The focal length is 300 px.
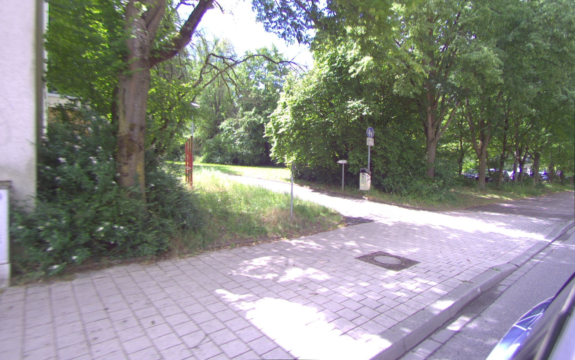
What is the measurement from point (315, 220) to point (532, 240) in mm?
5132

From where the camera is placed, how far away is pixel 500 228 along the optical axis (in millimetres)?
8227

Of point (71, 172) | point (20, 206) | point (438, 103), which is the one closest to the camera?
point (20, 206)

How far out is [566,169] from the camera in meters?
37.6

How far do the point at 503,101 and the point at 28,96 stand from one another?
22.4 metres

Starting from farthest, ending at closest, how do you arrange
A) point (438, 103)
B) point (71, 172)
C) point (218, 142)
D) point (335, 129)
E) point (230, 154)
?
point (218, 142) > point (230, 154) > point (438, 103) > point (335, 129) > point (71, 172)

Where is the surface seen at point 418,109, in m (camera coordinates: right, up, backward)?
(7.36, 3.54, -16.27)

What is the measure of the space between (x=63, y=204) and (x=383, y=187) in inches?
499

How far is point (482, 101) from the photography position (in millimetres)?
16621

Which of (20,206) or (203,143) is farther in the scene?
(203,143)

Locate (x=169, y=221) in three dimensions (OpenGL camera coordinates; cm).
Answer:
(-186, -71, -483)

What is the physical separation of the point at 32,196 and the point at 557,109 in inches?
1104

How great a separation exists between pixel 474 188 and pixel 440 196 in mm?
9320

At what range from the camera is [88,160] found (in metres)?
4.17

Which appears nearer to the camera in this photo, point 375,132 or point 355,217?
point 355,217

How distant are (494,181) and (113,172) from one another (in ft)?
87.7

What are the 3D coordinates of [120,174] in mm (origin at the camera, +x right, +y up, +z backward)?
(-2519, 35, -4584)

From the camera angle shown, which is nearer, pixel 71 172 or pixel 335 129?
pixel 71 172

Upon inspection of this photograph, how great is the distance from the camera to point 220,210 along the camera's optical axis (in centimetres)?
678

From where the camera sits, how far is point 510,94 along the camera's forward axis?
13936 mm

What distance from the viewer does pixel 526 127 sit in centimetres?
2251

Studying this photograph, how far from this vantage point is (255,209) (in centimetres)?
676

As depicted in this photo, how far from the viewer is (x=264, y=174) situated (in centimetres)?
1901
